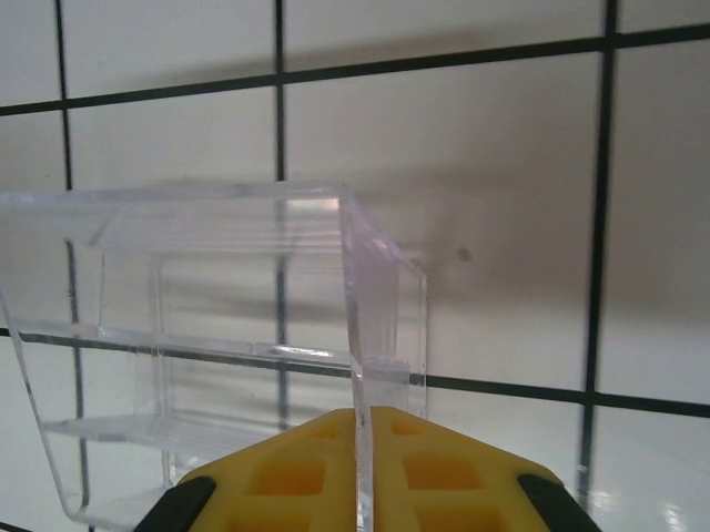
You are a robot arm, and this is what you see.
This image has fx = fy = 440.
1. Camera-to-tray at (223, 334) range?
Its depth is about 166 mm.
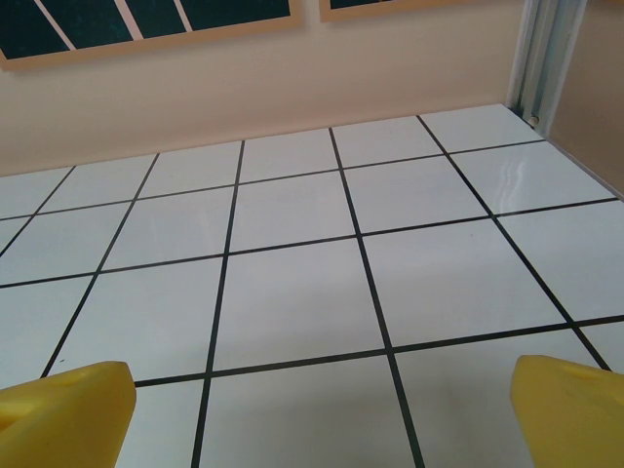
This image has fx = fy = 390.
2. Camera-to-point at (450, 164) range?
Its depth is about 352 mm.
